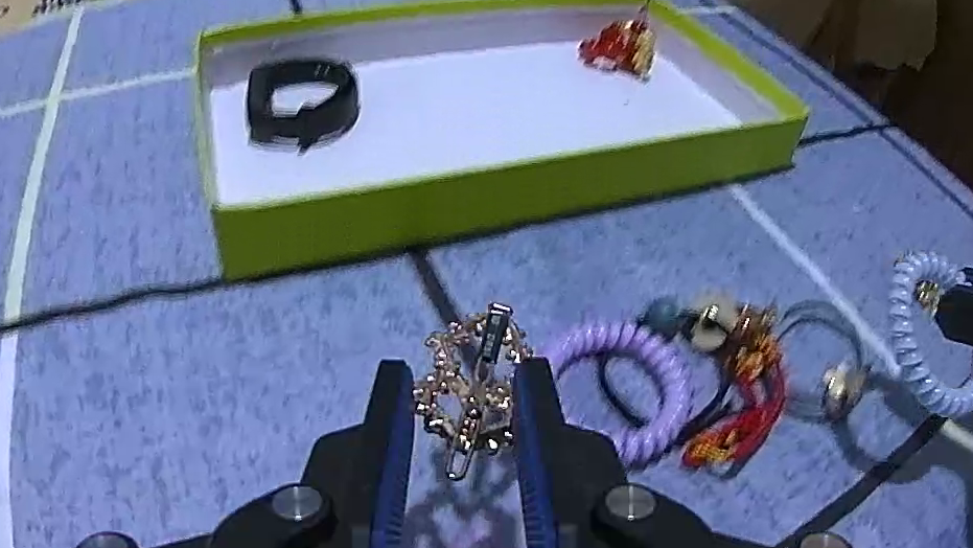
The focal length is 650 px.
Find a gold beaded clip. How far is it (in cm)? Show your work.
Position in the image: (470, 398)
Endpoints: (447, 325), (506, 449)
Size in the image = √((506 - 447)² + (449 - 325)²) = 137 px
Actual size ≈ 3.0 cm
Distance = focal length · actual size / size in the image = 650 · 3.0 / 137 = 14.2 cm
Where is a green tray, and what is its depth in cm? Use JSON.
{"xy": [502, 215], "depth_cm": 24.8}
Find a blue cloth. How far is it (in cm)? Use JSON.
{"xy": [136, 435], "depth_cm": 16.9}
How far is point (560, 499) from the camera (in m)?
0.08
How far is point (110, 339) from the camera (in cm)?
19.4
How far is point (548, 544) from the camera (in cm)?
7.5
